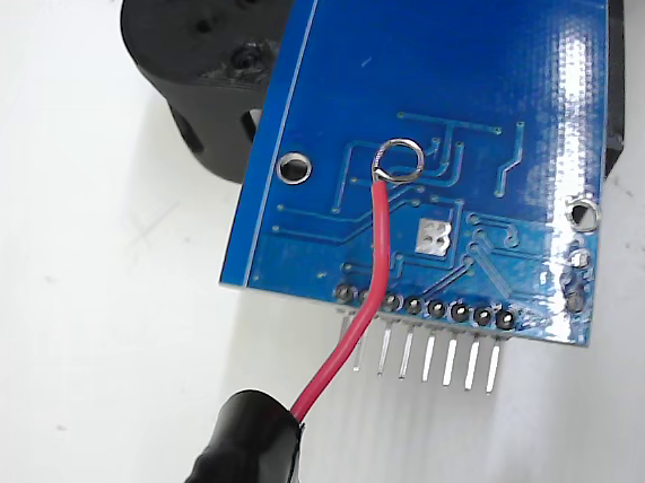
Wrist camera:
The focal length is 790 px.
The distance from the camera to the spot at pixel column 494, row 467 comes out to 23.5 cm.
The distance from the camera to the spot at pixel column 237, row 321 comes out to 26.2 cm.
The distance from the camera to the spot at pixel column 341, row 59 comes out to 20.3 cm.
